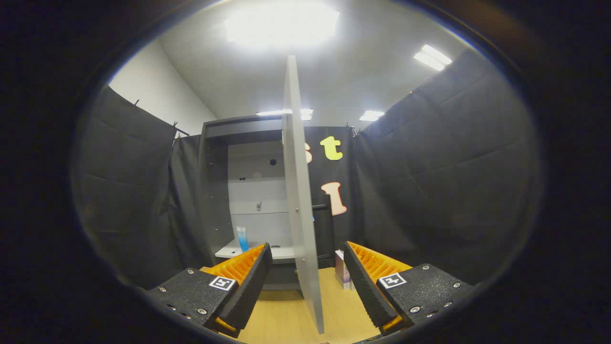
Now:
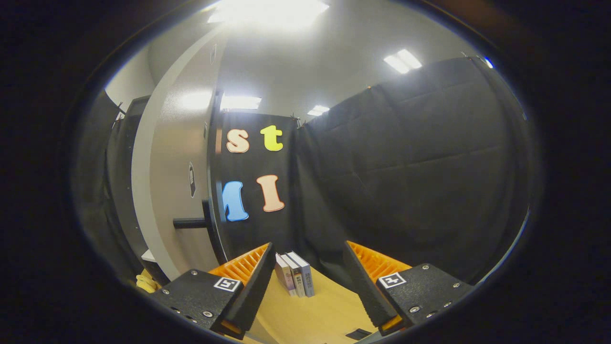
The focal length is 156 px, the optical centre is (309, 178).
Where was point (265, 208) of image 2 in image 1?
[331, 212]
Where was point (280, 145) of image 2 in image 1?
[340, 154]
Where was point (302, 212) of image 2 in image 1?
[364, 216]
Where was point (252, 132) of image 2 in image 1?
[313, 144]
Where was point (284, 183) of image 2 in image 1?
[346, 189]
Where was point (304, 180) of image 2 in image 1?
[365, 185]
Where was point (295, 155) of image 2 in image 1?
[354, 162]
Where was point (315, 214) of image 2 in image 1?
[376, 217]
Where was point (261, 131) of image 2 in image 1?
[321, 142]
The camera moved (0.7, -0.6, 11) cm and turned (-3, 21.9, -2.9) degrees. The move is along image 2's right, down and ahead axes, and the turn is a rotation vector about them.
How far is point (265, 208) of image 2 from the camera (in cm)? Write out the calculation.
Match in image 1: (331, 212)
Lens distortion: too large to triangulate
Estimated depth ~ 112.1 cm
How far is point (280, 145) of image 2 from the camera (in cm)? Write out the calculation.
Match in image 1: (340, 154)
Lens distortion: small
With the camera's turn undone = (340, 154) rotated by (3, -21.9, 2.9) degrees = (281, 146)
Disparity in x = 281 - 280 = 1 px, too small to triangulate
Estimated depth ~ 134.1 cm
